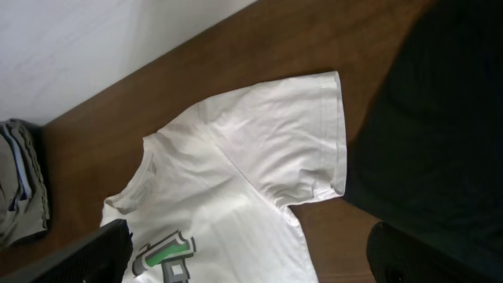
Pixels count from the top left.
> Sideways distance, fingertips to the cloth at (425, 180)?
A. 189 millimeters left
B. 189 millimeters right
B.
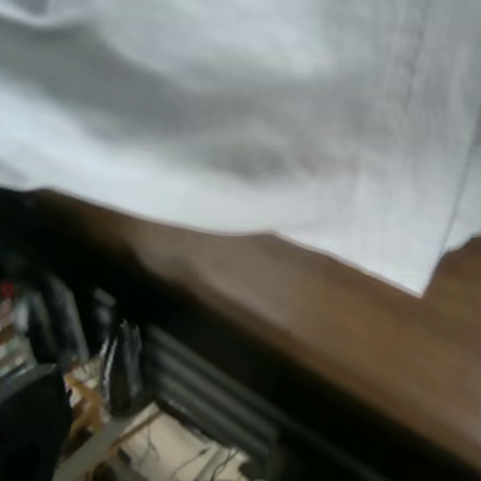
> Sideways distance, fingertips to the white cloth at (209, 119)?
20 millimeters left.
